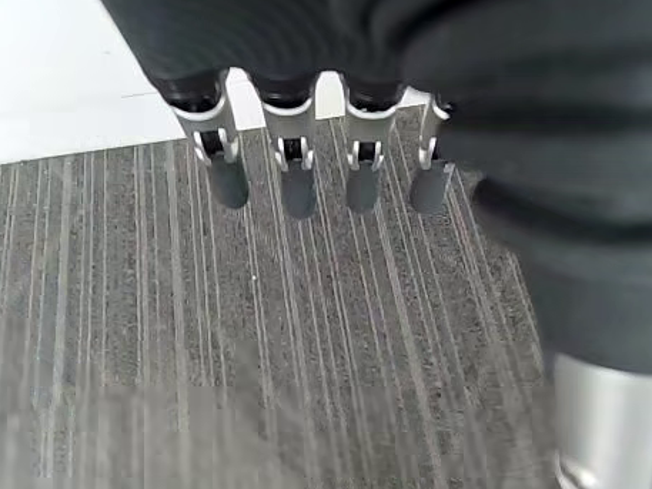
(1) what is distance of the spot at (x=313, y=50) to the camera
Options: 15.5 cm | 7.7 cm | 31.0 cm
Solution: 7.7 cm
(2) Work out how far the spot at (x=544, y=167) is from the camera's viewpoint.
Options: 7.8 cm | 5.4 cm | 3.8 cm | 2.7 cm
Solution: 5.4 cm
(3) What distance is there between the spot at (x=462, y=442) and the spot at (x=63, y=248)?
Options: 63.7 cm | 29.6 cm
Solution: 63.7 cm
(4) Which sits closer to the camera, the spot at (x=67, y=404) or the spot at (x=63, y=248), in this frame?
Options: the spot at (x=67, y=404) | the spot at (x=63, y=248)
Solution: the spot at (x=67, y=404)
